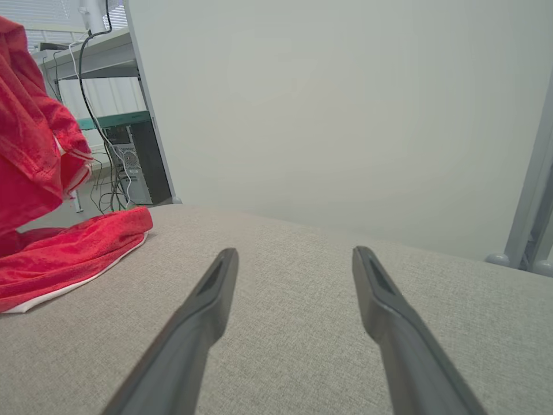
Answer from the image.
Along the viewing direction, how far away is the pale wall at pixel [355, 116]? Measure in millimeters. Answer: 583 millimeters
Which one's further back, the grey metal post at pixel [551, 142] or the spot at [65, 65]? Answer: the spot at [65, 65]
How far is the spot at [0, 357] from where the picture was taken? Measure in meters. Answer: 0.224 meters
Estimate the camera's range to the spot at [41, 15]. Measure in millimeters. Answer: 1949 millimeters
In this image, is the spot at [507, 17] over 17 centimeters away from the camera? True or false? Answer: true
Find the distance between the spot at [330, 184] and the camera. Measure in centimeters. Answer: 66.6 centimeters
